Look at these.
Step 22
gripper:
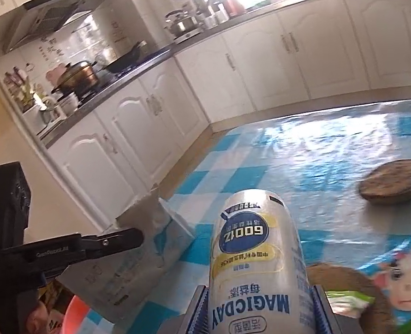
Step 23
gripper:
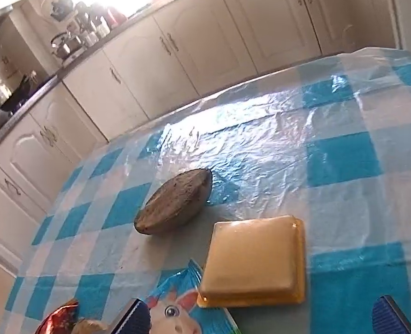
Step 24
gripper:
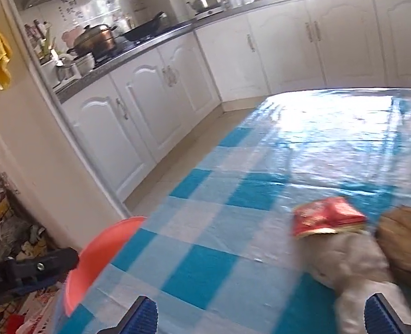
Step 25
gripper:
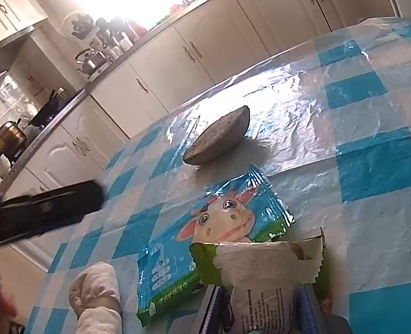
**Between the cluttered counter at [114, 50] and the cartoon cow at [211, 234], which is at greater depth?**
Between the cartoon cow at [211, 234] and the cluttered counter at [114, 50], the one that lies farther from the camera is the cluttered counter.

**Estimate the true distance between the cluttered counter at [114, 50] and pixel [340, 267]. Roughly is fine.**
As the crow flies, the cluttered counter at [114, 50] to pixel [340, 267] is 2199 mm.

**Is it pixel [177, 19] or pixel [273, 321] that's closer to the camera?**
Looking at pixel [177, 19] and pixel [273, 321], the camera sits closer to pixel [273, 321].

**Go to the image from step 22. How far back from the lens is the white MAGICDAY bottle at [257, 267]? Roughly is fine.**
Looking through the camera, the white MAGICDAY bottle at [257, 267] is about 103 mm away.

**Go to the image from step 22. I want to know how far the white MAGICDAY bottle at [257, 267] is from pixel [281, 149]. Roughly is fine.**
A string stretched from the white MAGICDAY bottle at [257, 267] to pixel [281, 149] would measure 327 mm.

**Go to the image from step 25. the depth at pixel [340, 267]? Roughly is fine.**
The z-distance from the camera to pixel [340, 267] is 120 mm.

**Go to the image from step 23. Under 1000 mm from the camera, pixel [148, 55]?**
no

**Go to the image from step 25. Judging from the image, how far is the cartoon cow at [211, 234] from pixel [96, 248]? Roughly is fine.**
The estimated distance from pixel [96, 248] to the cartoon cow at [211, 234] is 196 mm.

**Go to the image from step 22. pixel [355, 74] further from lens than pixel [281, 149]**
yes

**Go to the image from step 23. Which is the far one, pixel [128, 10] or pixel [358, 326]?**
Ranking pixel [128, 10] and pixel [358, 326] by depth, the farther comes out as pixel [128, 10].

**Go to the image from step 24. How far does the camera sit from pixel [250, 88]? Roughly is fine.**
Pixel [250, 88] has a depth from the camera of 2056 mm.

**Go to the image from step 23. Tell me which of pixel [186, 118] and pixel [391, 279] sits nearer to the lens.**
Looking at pixel [186, 118] and pixel [391, 279], what sits nearer the lens is pixel [391, 279].

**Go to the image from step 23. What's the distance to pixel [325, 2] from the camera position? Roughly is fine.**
From the lens, pixel [325, 2] is about 1305 mm away.

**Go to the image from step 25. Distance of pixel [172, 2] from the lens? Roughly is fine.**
Along the camera's viewing axis, pixel [172, 2] is 2029 mm out.

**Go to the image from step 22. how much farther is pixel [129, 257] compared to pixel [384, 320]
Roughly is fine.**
The range offset of pixel [129, 257] beyond pixel [384, 320] is 149 mm.

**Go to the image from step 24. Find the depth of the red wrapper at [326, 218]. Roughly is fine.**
The range from the camera to the red wrapper at [326, 218] is 182 mm.

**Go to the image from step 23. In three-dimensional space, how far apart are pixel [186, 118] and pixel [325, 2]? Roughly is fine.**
The estimated distance from pixel [325, 2] to pixel [186, 118] is 1418 mm.

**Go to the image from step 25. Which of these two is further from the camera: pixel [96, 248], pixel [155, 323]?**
For pixel [96, 248] versus pixel [155, 323], the deeper object is pixel [96, 248].

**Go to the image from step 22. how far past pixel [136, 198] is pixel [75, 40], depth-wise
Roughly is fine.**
The difference in camera distance, pixel [75, 40] minus pixel [136, 198], is 317 mm.

